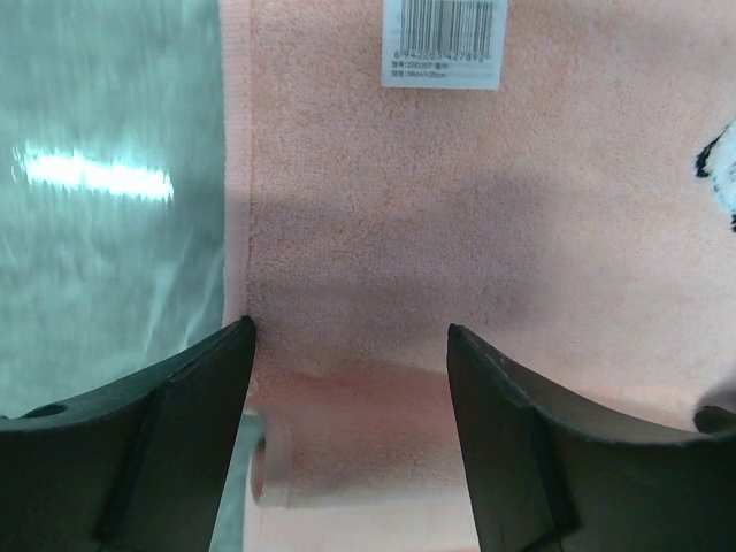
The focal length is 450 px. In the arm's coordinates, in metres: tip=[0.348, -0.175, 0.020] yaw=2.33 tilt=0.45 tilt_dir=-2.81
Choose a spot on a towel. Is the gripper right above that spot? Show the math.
Towel: pixel (535, 213)
Where the gripper would land: (345, 322)
Gap right in the picture ≈ 0.064 m
Gap up in the picture ≈ 0.036 m
Picture right, in the arm's axes = (cos(yaw), sin(yaw)) = (cos(2.33), sin(2.33)) = (-0.688, 0.725)
Picture up, in the arm's axes = (-sin(yaw), cos(yaw)) = (-0.725, -0.688)
Move = gap right × picture right + gap up × picture up = 0.064 × (-0.688, 0.725) + 0.036 × (-0.725, -0.688) = (-0.070, 0.022) m
Target = tip + move = (0.348, -0.175) + (-0.070, 0.022) = (0.278, -0.153) m
Distance to move = √((-0.070)² + 0.022²) = 0.073 m
Lined up (within 0.02 m)? 0.073 ≥ 0.02, so no
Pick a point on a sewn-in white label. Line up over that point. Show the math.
Sewn-in white label: pixel (441, 43)
Where the gripper would land: (345, 322)
Gap right in the picture ≈ 0.027 m
Gap up in the picture ≈ 0.086 m
Picture right, in the arm's axes = (cos(yaw), sin(yaw)) = (cos(2.33), sin(2.33)) = (-0.688, 0.725)
Picture up, in the arm's axes = (-sin(yaw), cos(yaw)) = (-0.725, -0.688)
Move = gap right × picture right + gap up × picture up = 0.027 × (-0.688, 0.725) + 0.086 × (-0.725, -0.688) = (-0.081, -0.040) m
Target = tip + move = (0.348, -0.175) + (-0.081, -0.040) = (0.267, -0.215) m
Distance to move = √((-0.081)² + (-0.040)²) = 0.090 m
Already lined up (within 0.02 m)? 0.090 ≥ 0.02, so no
